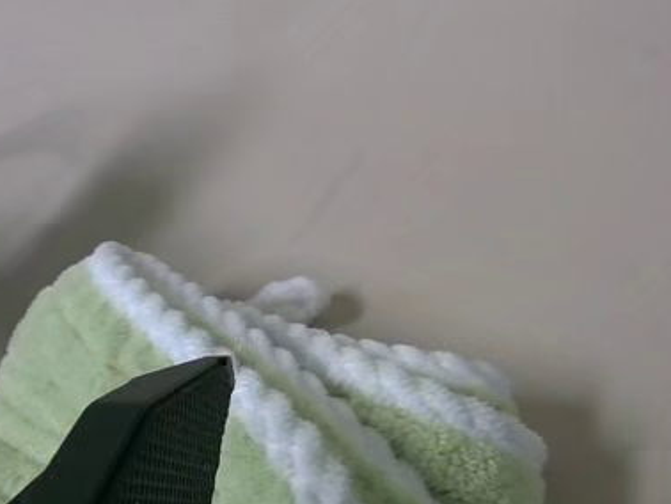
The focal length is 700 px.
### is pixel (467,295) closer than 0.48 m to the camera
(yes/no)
yes

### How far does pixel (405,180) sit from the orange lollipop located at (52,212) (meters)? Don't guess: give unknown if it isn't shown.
unknown

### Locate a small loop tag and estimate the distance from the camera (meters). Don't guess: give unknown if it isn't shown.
(299,297), 0.208 m

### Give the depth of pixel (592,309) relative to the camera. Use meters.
0.179 m

